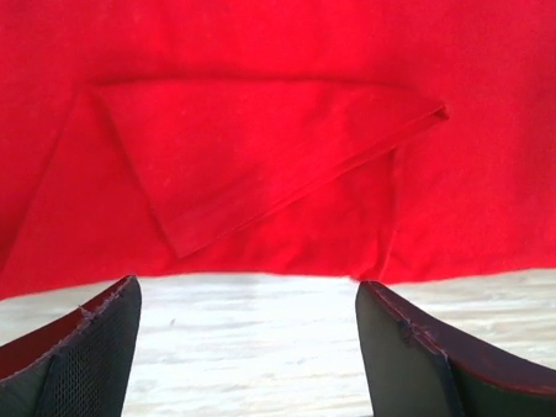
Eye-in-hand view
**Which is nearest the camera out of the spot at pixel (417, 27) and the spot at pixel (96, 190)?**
The spot at pixel (96, 190).

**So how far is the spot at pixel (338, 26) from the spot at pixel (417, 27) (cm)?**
4.6 cm.

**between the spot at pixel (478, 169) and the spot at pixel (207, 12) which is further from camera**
The spot at pixel (478, 169).

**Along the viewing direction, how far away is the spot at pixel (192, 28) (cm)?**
23.6 cm.

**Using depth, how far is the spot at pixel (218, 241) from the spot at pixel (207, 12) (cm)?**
11.2 cm.

